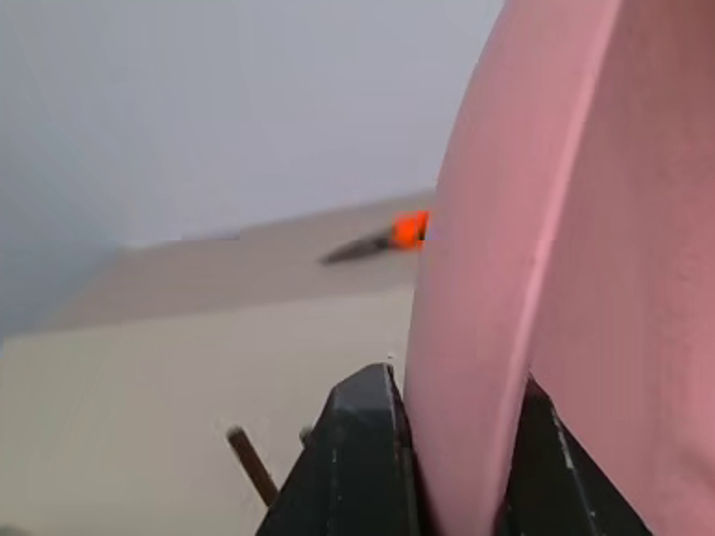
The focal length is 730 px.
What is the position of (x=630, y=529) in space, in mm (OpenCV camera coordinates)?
(24, 23, 61)

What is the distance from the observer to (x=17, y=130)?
34.48 inches

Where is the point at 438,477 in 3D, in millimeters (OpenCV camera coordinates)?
(7, 19, 66)

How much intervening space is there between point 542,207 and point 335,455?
29 mm

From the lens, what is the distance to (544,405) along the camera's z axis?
7.2 cm

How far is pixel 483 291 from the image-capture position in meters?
0.065

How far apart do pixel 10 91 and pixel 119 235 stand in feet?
0.667

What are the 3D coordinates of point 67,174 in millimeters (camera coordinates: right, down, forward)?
(-350, -112, 883)

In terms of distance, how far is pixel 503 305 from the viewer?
0.206 ft

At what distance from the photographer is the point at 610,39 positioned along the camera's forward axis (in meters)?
0.067

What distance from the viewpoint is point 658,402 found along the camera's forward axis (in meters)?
0.180

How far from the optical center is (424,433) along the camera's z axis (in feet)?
0.227

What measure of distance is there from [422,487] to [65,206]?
0.926 metres

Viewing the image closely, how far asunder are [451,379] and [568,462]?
0.013 meters

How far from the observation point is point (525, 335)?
0.202 feet

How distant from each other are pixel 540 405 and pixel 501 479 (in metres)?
0.013

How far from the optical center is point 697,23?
0.517 ft
